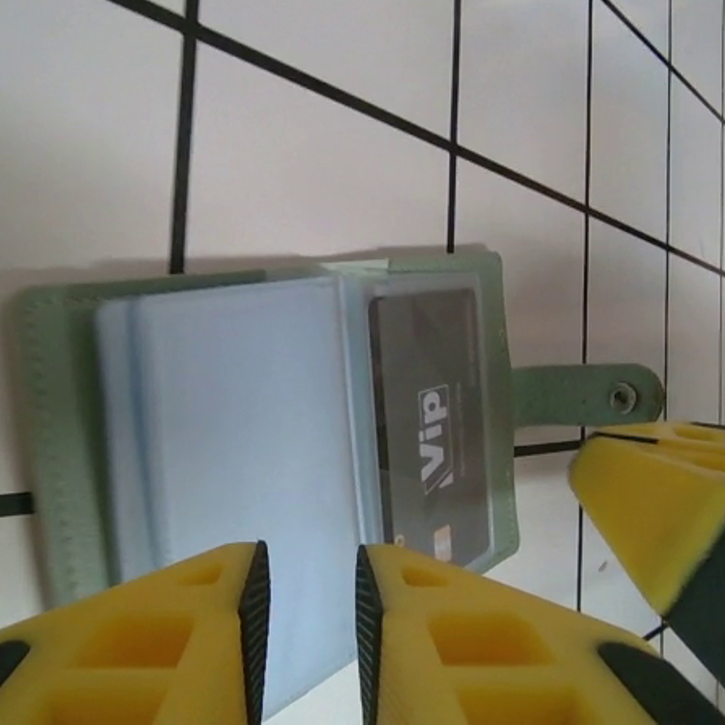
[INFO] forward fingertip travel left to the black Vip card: 4 in
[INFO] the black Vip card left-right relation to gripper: right
